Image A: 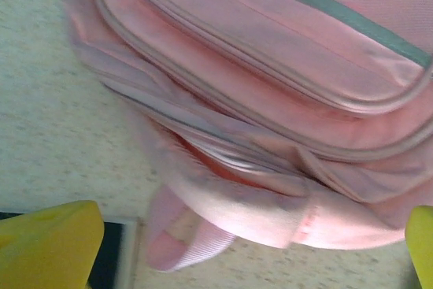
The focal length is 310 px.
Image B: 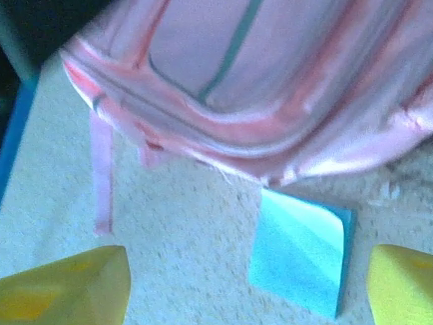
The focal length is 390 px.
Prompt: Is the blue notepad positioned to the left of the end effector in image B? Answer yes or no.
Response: No.

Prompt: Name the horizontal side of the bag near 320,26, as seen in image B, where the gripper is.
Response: Left.

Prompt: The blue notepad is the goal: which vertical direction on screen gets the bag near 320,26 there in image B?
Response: Down.

